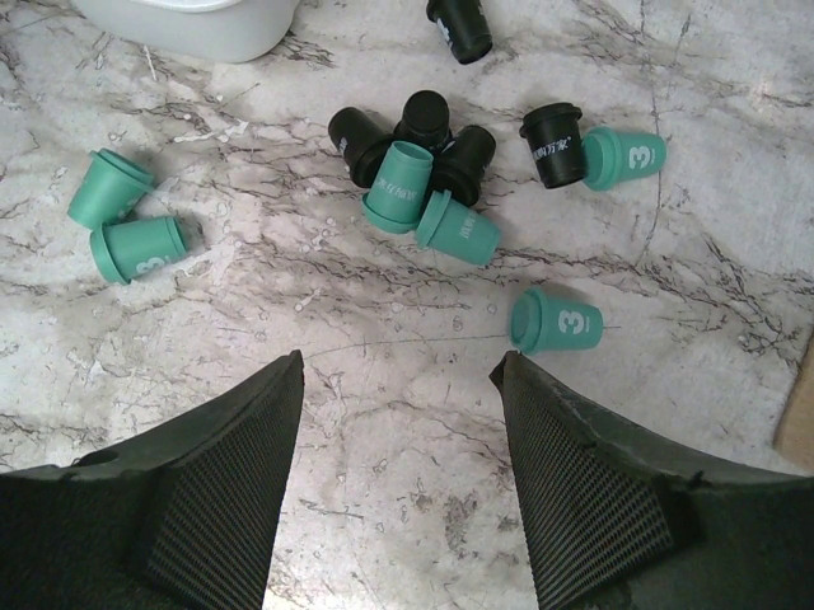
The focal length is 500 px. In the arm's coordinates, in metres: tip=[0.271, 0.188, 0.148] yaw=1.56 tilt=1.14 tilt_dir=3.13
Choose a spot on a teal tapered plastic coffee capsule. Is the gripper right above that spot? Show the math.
Teal tapered plastic coffee capsule: at (547, 323)
Where the gripper would land: (402, 402)
Error right in the picture ≈ 0.075 m
Error up in the picture ≈ 0.038 m
Picture right, in the arm's axes = (cos(yaw), sin(yaw)) = (cos(1.56), sin(1.56)) = (0.011, 1.000)
Picture up, in the arm's axes = (-sin(yaw), cos(yaw)) = (-1.000, 0.011)
Move = error right · picture right + error up · picture up = 0.075 · (0.011, 1.000) + 0.038 · (-1.000, 0.011) = (-0.037, 0.075) m
New position = tip + move = (0.271, 0.188) + (-0.037, 0.075) = (0.234, 0.263) m
Distance to move = √((-0.037)² + 0.075²) = 0.084 m
Lined up (within 0.02 m)? 0.084 ≥ 0.02, so no
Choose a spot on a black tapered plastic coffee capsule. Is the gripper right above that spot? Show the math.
Black tapered plastic coffee capsule: at (550, 130)
Where the gripper would land: (402, 402)
Error right in the picture ≈ 0.084 m
Error up in the picture ≈ 0.150 m
Picture right, in the arm's axes = (cos(yaw), sin(yaw)) = (cos(1.56), sin(1.56)) = (0.011, 1.000)
Picture up, in the arm's axes = (-sin(yaw), cos(yaw)) = (-1.000, 0.011)
Move = error right · picture right + error up · picture up = 0.084 · (0.011, 1.000) + 0.150 · (-1.000, 0.011) = (-0.149, 0.086) m
New position = tip + move = (0.271, 0.188) + (-0.149, 0.086) = (0.122, 0.274) m
Distance to move = √((-0.149)² + 0.086²) = 0.172 m
Lined up (within 0.02 m)? 0.172 ≥ 0.02, so no
